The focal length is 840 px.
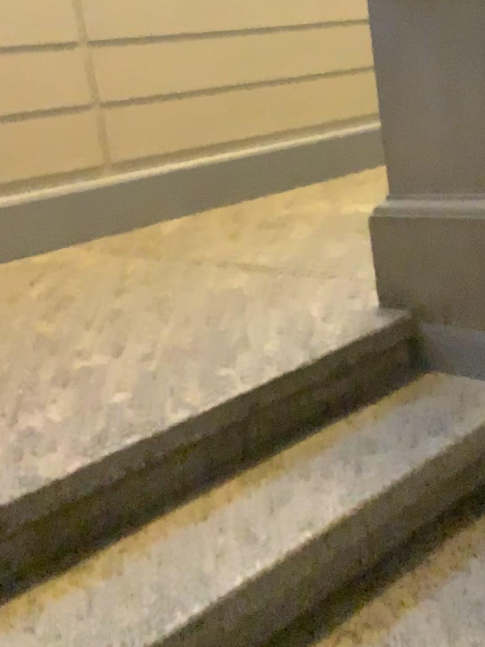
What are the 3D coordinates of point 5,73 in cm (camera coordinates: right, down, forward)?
(-109, -115, 382)

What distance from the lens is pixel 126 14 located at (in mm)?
4169

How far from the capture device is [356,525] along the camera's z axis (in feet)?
5.22

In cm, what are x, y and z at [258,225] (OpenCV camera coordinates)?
(7, -44, 374)

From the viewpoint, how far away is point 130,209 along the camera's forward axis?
4.22 m

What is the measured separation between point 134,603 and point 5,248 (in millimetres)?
2738

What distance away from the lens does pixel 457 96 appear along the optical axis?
1880 mm

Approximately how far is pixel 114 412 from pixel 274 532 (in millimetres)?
461

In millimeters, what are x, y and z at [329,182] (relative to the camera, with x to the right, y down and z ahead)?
(499, -815, 4776)

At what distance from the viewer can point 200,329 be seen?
2.29 m

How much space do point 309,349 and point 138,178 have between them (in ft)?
8.24

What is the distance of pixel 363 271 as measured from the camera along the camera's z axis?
2644mm

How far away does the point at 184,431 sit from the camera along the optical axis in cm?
172

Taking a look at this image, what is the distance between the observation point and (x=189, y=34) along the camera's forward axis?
443 centimetres

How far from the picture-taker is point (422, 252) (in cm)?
205

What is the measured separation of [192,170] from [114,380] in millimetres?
2663
